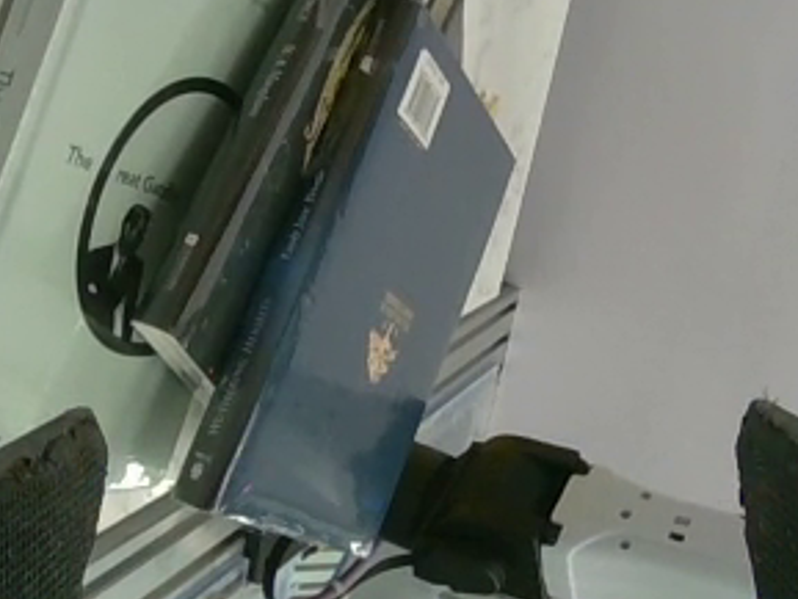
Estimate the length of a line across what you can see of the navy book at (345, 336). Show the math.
True size ≈ 21.3 cm
Edges: (268, 529), (455, 62)
Size in the image = sqrt((455 - 268)^2 + (529 - 62)^2) = 503 px
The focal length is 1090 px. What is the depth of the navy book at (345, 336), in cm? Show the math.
Distance from the camera = focal length * true size / size in the image = 1090 * 21.3 / 503 = 46.2 cm
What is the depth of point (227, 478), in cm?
39.4
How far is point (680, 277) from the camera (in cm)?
86.4
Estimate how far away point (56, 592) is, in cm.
12.8
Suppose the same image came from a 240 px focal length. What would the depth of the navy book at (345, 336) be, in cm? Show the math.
Distance from the camera = focal length * true size / size in the image = 240 * 21.3 / 503 = 10.2 cm
